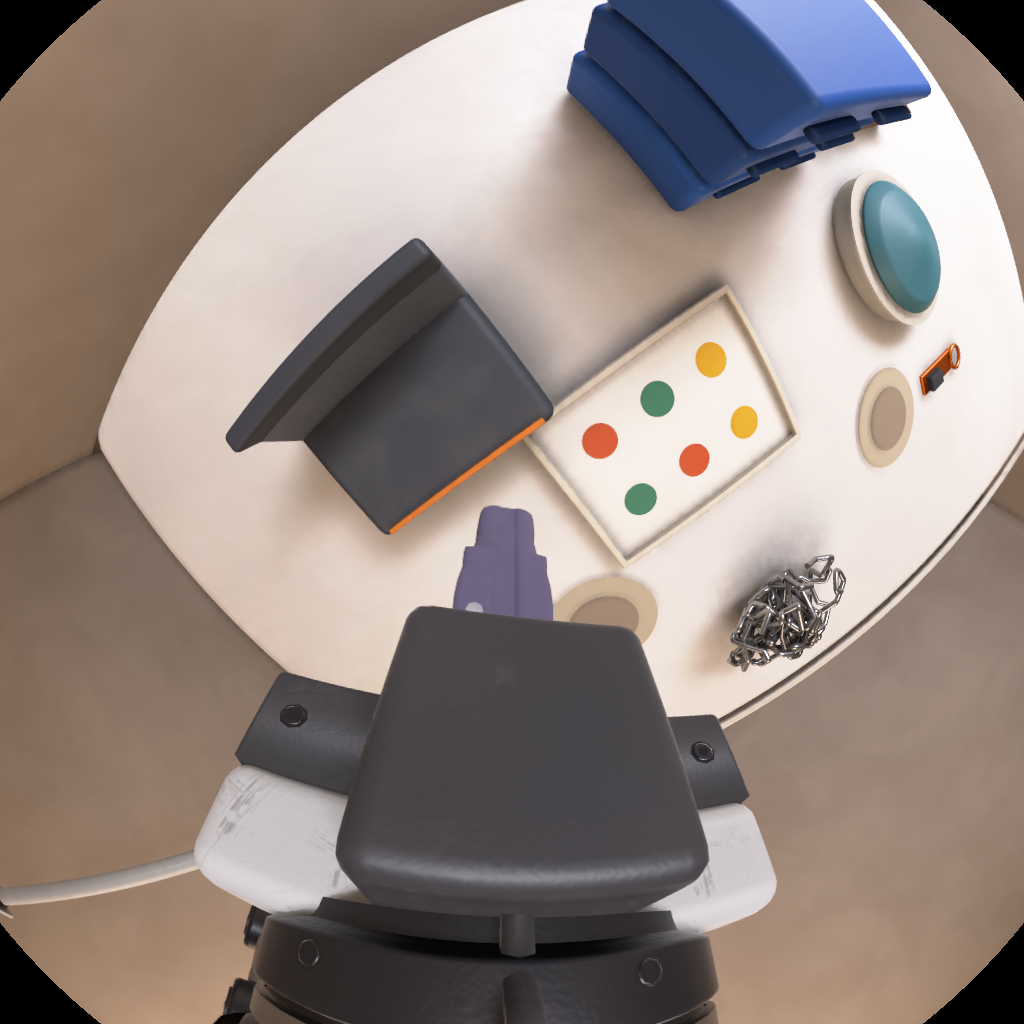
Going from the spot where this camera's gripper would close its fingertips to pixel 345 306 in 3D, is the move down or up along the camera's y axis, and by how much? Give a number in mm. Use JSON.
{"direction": "up", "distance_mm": 99}

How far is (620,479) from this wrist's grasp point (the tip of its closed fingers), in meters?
0.162

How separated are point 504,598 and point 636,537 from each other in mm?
240

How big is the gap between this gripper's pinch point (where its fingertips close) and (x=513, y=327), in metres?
0.167

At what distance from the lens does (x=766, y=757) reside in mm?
1236

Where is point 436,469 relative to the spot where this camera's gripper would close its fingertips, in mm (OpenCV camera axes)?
(-46, -33, 83)

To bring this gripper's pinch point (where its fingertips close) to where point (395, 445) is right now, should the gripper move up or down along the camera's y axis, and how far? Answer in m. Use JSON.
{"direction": "up", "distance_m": 0.048}

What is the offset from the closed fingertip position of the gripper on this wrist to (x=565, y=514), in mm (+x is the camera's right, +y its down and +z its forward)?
(47, -4, 153)

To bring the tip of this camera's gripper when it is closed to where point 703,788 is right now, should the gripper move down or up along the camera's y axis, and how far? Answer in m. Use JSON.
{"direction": "down", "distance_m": 0.038}

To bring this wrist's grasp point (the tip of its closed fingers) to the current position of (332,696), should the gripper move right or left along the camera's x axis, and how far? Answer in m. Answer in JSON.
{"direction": "left", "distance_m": 0.026}

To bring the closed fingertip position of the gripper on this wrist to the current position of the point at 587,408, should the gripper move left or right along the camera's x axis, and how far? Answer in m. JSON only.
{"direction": "right", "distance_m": 0.058}

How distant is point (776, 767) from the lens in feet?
3.826

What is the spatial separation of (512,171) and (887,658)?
2.110 meters

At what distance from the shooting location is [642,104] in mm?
143

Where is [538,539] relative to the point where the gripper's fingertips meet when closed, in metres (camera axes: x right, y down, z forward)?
(0.025, 0.017, 0.163)

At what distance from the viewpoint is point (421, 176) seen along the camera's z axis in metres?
0.213

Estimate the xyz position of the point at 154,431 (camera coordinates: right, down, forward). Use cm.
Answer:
(-37.2, -8.4, 28.7)

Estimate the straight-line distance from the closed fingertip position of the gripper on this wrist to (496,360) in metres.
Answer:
0.111

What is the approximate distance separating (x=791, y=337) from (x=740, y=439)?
10.6cm

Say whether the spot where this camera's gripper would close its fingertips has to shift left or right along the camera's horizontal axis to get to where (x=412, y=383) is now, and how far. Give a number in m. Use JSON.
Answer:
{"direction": "left", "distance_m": 0.058}
